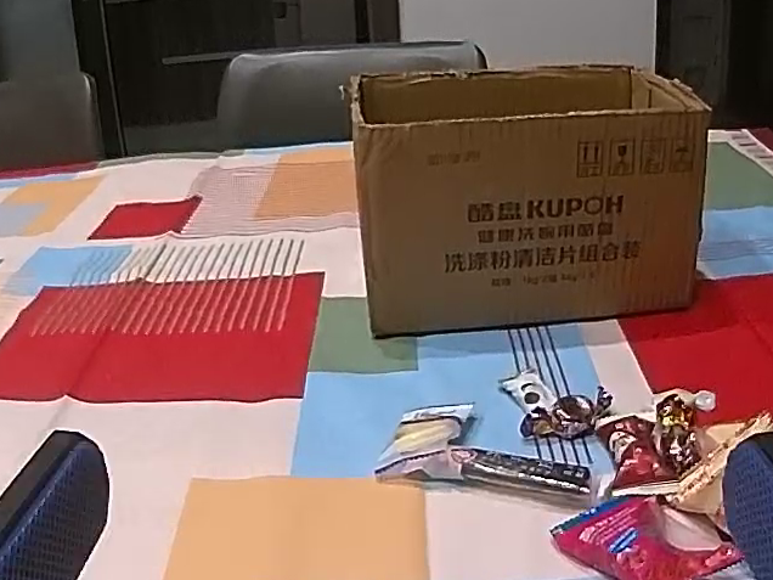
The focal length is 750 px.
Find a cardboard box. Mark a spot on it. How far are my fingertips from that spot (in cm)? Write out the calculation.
Where the fingertips would meet: at (413, 419), depth: about 13.1 cm
Cardboard box: at (529, 196), depth: about 46.5 cm
Ahead = object depth - fingertip depth = 46.5 - 13.1 = 33.4 cm
Right of the fingertips: about 7.2 cm
Down from the fingertips: about -5.3 cm
Distance = sqrt(ahead^2 + right^2 + down^2) = sqrt(33.4^2 + 7.2^2 + (-5.3)^2) = 34.6 cm
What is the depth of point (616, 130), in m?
0.451
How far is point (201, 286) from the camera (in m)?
0.590
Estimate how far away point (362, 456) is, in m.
0.394
